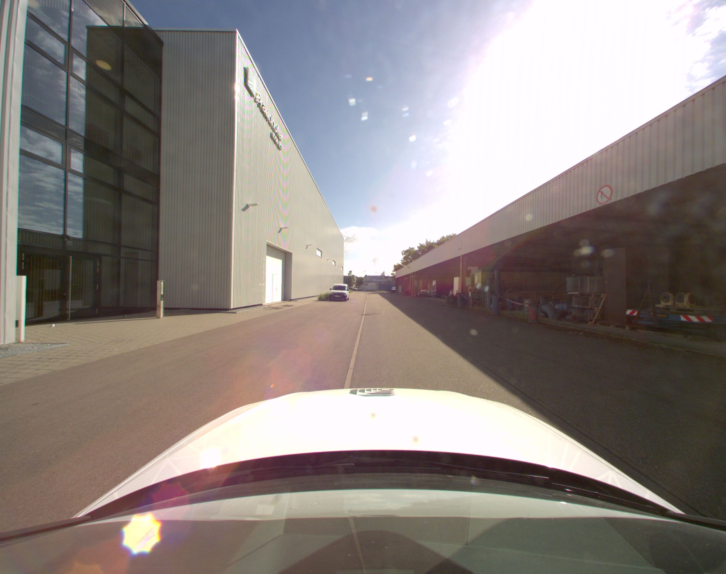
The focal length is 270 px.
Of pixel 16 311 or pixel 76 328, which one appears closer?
pixel 16 311

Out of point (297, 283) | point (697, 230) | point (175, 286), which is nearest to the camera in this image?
point (175, 286)

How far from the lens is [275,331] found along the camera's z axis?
8.66 metres

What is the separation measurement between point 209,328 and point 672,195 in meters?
18.4

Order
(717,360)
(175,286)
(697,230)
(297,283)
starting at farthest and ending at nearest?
(297,283) → (697,230) → (175,286) → (717,360)

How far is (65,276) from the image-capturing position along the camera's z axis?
9.76m

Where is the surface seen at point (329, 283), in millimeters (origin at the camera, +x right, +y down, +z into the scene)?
(-6846, -348, 48709)

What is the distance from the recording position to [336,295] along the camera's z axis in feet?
89.7

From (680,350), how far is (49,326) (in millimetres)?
17309

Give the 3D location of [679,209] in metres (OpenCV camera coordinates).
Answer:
(14.30, -3.44, 12.47)

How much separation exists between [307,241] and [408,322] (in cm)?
2184

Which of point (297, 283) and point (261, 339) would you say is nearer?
point (261, 339)

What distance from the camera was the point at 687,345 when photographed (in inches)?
248

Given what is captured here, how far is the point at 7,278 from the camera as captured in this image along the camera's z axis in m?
5.36

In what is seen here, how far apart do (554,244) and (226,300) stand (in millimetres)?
23442

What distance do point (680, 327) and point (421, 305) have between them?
1463 centimetres

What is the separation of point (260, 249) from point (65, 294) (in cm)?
918

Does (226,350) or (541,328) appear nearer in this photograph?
(226,350)

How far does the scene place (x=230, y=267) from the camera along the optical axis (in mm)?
13987

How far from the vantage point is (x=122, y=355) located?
5.36m

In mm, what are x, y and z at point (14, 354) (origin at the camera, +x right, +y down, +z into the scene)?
(-6562, 1262, 5046)

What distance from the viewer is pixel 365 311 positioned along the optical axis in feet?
59.3

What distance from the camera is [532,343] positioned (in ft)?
22.8
